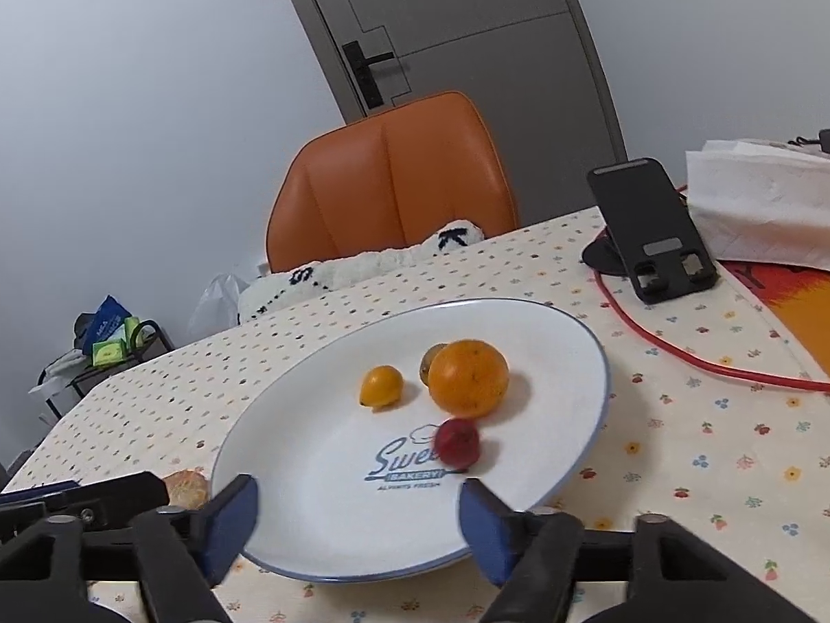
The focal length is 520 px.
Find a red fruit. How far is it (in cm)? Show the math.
Pixel: (457, 448)
Endpoints: (456, 418), (456, 470)
Span in the image = 470 - 418 = 52 px
Actual span ~ 2.4 cm
Distance from the camera = focal length * actual span / span in the image = 520 * 2.4 / 52 = 24.0 cm
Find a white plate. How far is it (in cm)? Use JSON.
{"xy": [347, 510], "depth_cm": 25.0}
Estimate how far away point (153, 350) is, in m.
1.947
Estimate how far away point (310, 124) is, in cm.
158.1
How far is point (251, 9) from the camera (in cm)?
138.0
